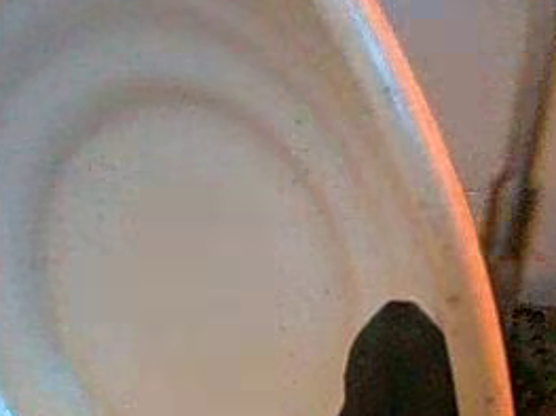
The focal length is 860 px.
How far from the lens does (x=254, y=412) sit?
5.34 inches

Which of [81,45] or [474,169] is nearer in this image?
[81,45]

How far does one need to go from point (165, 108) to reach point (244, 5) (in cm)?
2.8

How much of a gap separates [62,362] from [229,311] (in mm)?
42

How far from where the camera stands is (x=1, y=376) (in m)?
0.164

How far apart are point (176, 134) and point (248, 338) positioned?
0.033 meters

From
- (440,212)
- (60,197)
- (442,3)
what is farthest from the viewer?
(442,3)

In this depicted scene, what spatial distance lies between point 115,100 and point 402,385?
79 millimetres

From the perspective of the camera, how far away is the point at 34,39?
13.7cm

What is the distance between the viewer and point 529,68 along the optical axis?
40.3 centimetres

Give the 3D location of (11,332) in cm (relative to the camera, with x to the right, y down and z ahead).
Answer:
(-4.8, 2.3, 16.3)

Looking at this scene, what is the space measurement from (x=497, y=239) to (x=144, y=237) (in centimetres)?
30.4

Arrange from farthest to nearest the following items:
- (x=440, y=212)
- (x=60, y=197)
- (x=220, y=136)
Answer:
1. (x=60, y=197)
2. (x=220, y=136)
3. (x=440, y=212)

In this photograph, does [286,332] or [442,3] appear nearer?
[286,332]

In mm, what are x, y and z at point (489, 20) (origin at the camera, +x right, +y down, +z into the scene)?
(111, -99, 444)

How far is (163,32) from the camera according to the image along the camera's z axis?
0.123 m

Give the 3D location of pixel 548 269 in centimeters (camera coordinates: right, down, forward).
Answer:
(15.6, 3.5, 47.4)

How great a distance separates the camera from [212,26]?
0.382 ft

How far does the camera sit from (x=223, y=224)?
13.1 centimetres

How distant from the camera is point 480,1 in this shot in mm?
443

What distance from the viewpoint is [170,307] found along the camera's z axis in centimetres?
14.2

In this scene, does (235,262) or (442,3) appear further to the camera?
(442,3)

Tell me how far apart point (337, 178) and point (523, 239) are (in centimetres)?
32.7
